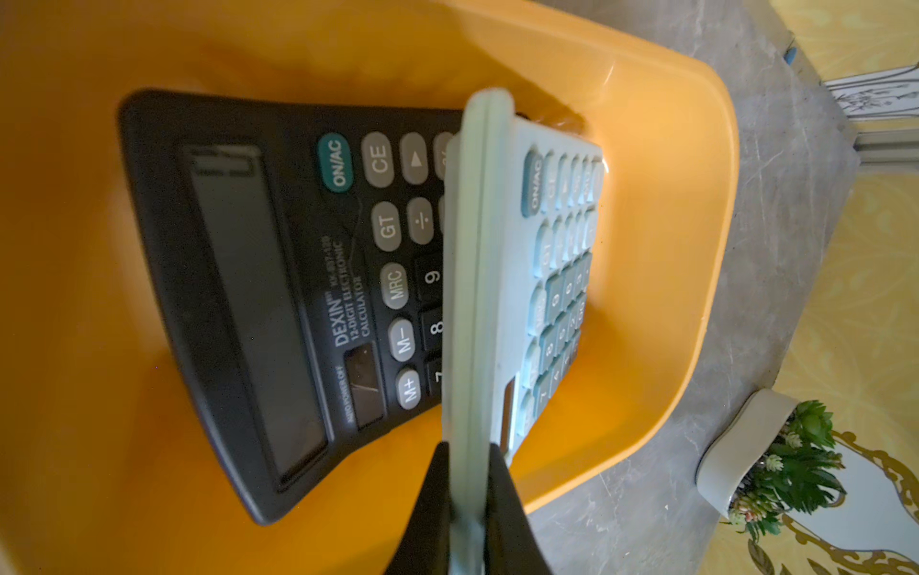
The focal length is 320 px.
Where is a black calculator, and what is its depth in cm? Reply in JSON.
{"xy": [288, 200], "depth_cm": 9.3}
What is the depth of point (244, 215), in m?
0.085
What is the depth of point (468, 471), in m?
0.073
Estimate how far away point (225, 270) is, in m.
0.083
